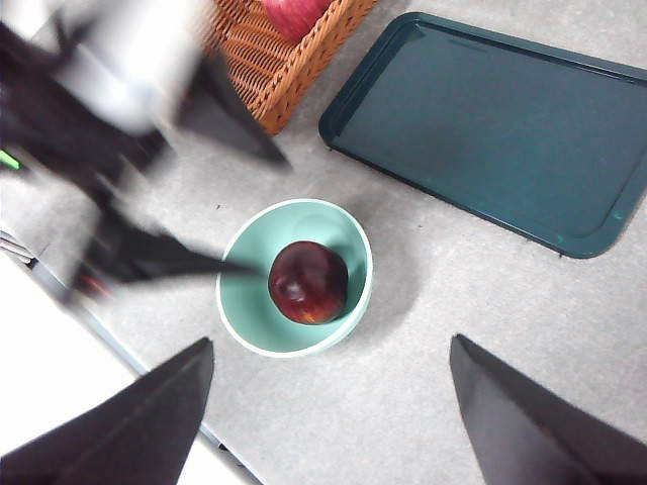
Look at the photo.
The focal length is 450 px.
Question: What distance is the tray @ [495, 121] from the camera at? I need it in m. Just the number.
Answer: 0.381

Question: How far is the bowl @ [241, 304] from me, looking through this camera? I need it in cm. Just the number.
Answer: 33.5

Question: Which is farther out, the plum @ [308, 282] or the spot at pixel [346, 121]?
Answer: spot at pixel [346, 121]

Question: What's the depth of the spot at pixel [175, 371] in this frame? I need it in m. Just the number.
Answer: 0.100

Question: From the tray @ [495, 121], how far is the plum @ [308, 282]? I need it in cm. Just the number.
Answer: 21.2

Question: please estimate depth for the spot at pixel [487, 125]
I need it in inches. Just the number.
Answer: 15.0

